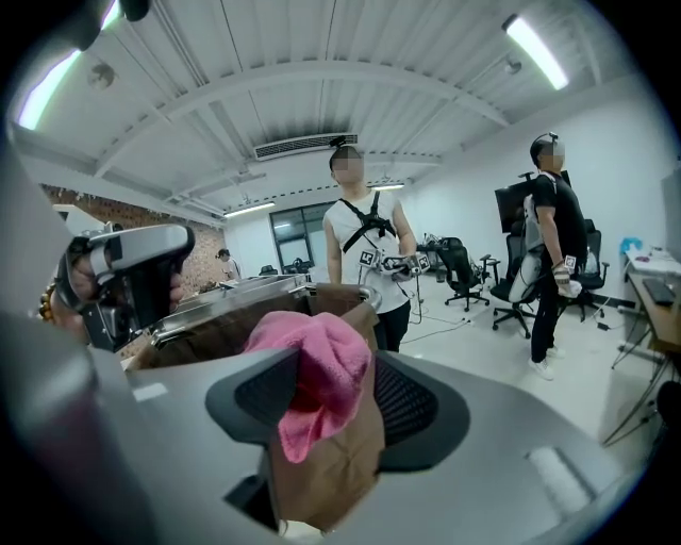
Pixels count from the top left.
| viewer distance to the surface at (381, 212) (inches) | 31.5 |
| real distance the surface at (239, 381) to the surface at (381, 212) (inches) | 33.5 |
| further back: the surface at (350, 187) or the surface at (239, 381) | surface at (350, 187) |
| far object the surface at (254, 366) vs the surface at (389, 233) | surface at (389, 233) |
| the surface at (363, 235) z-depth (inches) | 31.3 |
